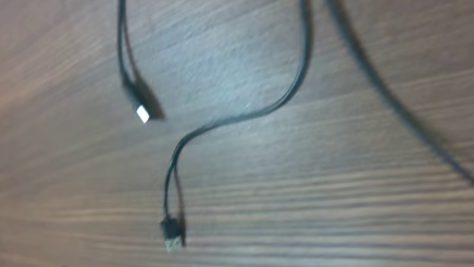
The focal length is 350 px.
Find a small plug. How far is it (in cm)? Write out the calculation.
Pixel: (172, 229)
Opposite edges: (169, 215), (177, 248)
Size in pixels = √((177 - 169)² + (248 - 215)²) = 34 px
Physical size ≈ 3.0 cm
Distance from the camera = focal length · physical size / size in pixels = 350 · 3.0 / 34 = 30.9 cm
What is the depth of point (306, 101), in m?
0.221
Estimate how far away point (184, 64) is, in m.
0.265
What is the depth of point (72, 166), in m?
0.374
